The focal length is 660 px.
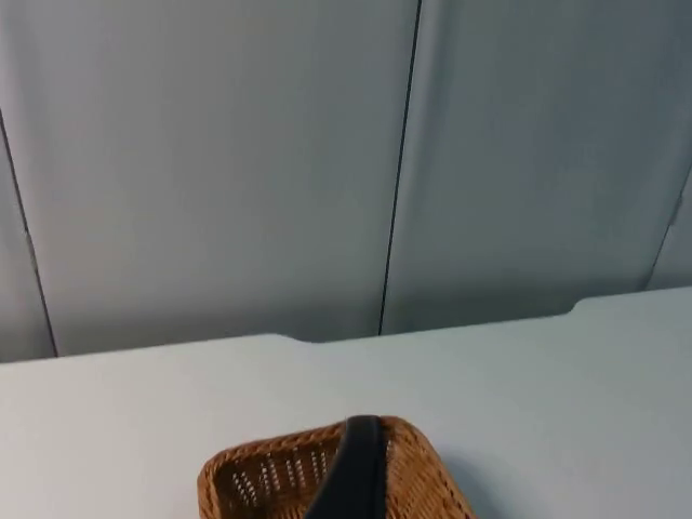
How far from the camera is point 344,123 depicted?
2.374 ft

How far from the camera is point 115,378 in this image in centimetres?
71.9

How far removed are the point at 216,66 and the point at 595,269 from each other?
1.921 feet

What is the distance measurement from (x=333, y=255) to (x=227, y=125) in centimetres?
21.0

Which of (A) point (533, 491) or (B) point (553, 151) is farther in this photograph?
(B) point (553, 151)

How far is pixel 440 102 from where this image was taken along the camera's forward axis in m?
0.74

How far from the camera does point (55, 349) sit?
31.35 inches

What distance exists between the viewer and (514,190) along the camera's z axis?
827mm

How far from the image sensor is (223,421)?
676 millimetres

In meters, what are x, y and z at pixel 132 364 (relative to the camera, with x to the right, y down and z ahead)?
(-0.242, 0.104, 0.742)

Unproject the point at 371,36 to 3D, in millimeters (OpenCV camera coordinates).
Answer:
(22, -239, 677)

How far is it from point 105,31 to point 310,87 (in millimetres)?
201

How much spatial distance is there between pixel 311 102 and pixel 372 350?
0.965ft

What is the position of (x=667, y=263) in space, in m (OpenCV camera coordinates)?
(0.457, -0.012, 0.962)

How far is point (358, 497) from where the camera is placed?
0.282ft

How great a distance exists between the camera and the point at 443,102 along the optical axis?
0.74 meters

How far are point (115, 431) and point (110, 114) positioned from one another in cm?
31.3

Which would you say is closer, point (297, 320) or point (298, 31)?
point (298, 31)

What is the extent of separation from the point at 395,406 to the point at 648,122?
1.535 feet

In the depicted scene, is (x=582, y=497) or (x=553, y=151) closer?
(x=582, y=497)

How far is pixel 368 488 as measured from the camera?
0.09 m
